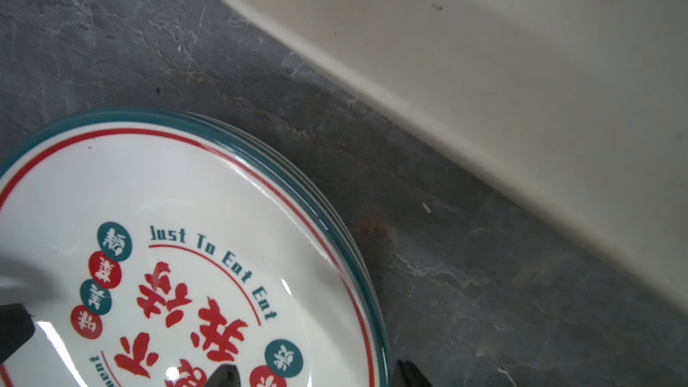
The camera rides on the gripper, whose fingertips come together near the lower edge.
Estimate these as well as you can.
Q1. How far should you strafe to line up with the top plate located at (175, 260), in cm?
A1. left 6.2cm

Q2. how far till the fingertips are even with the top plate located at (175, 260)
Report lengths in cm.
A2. ~4.9cm

